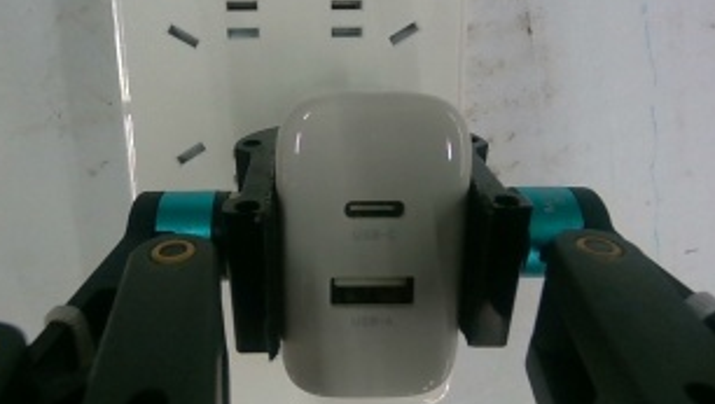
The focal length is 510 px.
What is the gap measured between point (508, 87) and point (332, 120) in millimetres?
94

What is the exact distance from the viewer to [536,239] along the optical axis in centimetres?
9.0

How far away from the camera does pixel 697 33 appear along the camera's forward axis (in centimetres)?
17.1

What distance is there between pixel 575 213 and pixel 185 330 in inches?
2.70

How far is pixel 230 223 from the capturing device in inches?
3.17

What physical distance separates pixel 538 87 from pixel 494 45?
0.066ft

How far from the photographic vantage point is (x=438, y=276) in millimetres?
96

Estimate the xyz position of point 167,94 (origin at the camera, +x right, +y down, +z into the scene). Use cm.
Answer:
(-4.7, -2.6, 12.0)

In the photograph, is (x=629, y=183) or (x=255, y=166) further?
(x=629, y=183)

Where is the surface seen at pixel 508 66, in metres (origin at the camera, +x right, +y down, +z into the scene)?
(0.047, -0.043, 0.163)

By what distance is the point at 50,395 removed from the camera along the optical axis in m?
0.057

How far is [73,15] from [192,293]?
11.5 cm

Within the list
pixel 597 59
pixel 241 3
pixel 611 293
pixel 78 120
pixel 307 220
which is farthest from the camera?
pixel 597 59

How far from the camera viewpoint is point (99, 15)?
140 mm

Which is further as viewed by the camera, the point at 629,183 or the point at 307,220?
the point at 629,183

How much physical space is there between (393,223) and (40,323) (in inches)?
5.17

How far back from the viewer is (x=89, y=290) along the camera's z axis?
7.4 centimetres

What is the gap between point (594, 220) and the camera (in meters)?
0.092

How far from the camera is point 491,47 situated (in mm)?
161

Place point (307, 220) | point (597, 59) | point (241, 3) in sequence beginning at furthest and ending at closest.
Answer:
point (597, 59), point (241, 3), point (307, 220)

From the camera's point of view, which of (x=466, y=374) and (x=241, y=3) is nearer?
(x=241, y=3)

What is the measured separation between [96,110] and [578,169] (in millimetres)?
154

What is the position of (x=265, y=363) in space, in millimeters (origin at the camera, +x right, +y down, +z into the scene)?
(-25, 43, 133)
